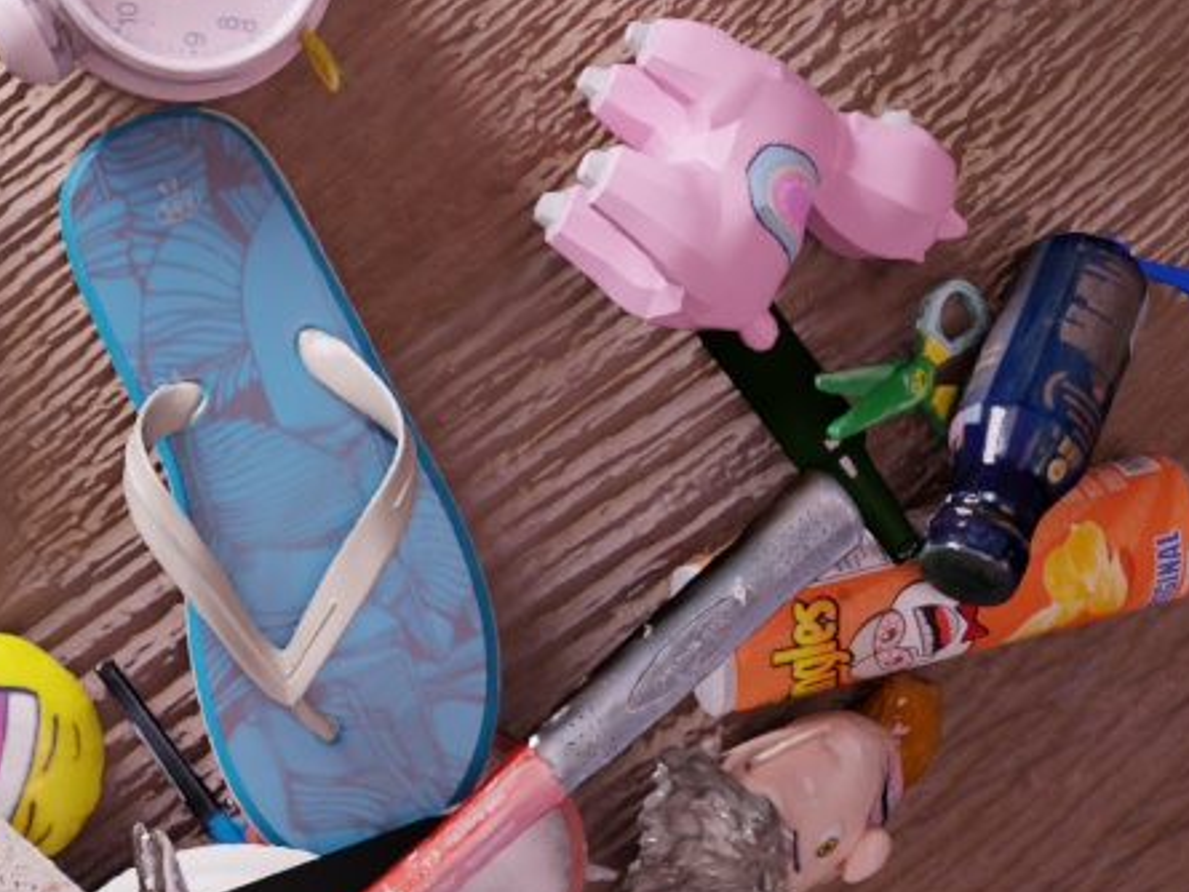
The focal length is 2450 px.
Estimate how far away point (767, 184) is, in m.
0.902
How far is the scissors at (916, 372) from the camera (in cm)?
96.6
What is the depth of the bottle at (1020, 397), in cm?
96.5
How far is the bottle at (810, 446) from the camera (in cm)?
96.4
